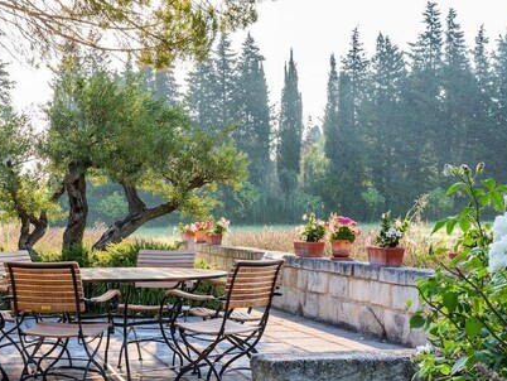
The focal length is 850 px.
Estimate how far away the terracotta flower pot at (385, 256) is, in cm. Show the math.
Opposite edges: (367, 255), (404, 255)
True size ≈ 33.7 cm
Apparent size = 404 − 367 = 37 px
Depth = focal length × true size / apparent size = 850 × 33.7 / 37 = 774.2 cm
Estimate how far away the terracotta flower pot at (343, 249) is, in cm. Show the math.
Opposite edges: (330, 246), (353, 246)
True size ≈ 23.3 cm
Apparent size = 353 − 330 = 23 px
Depth = focal length × true size / apparent size = 850 × 23.3 / 23 = 861.1 cm
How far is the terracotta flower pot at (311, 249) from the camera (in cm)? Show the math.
Opposite edges: (293, 248), (324, 249)
True size ≈ 34.3 cm
Apparent size = √((324 − 293)² + (249 − 248)²) = 31 px
Depth = focal length × true size / apparent size = 850 × 34.3 / 31 = 940.5 cm
